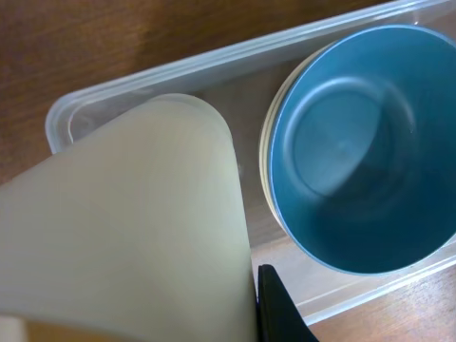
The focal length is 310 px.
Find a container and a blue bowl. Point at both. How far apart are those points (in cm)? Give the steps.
Container: pixel (235, 75), depth ≈ 26.2 cm
Blue bowl: pixel (383, 137), depth ≈ 26.9 cm
Offset in the image plane ≈ 13.9 cm
Depth offset = 26.9 - 26.2 = 0.7 cm
Distance = √(offset in the image plane² + depth offset²) = √(13.9² + 0.7²) = 13.9 cm
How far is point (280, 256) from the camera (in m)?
0.308
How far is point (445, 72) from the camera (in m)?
0.216
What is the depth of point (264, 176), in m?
0.210
